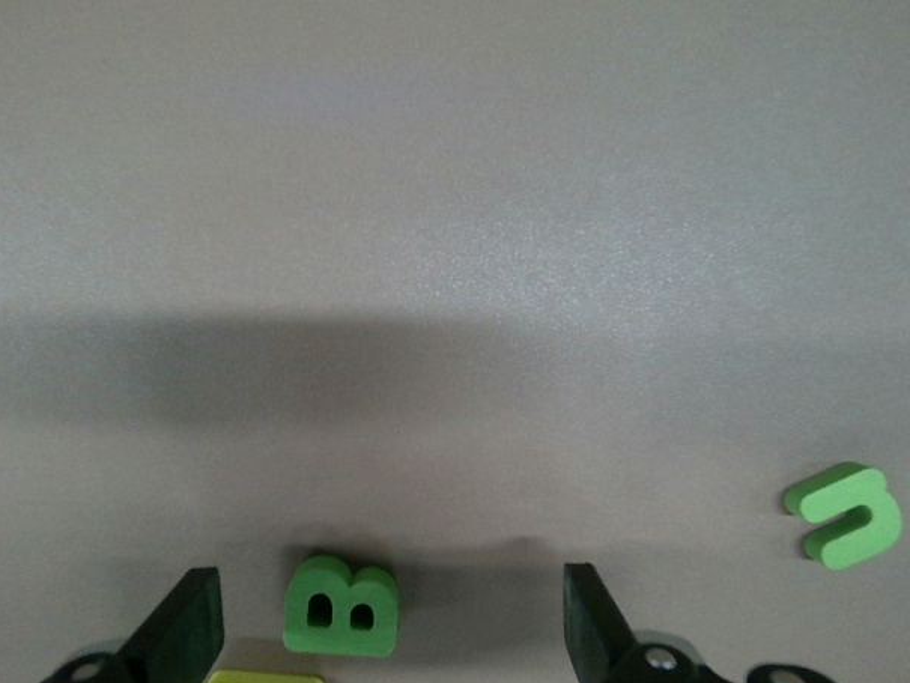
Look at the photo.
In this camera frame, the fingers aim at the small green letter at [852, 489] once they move up.
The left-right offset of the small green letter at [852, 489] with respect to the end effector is 12.4 centimetres to the right.
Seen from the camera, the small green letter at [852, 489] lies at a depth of 15.5 centimetres.
